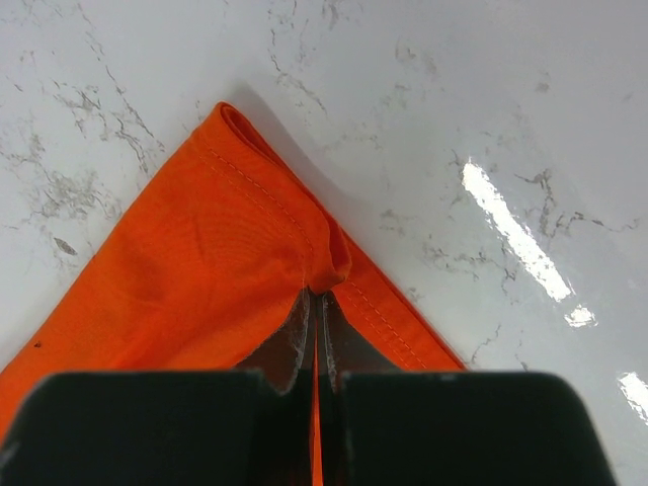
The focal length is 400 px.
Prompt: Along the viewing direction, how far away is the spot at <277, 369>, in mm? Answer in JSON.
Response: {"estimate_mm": 78}

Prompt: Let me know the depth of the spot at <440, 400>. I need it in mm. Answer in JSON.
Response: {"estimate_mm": 33}

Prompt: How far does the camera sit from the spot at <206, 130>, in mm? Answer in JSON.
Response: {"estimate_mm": 156}

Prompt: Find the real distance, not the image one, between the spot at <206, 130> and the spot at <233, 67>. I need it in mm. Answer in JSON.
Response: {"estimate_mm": 26}

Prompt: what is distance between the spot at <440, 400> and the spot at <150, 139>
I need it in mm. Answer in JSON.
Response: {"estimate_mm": 170}

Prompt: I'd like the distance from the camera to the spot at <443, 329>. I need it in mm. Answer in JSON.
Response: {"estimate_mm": 163}

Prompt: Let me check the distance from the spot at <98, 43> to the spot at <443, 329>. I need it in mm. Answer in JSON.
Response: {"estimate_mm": 185}

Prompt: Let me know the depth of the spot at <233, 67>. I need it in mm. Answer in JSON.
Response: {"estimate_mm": 152}

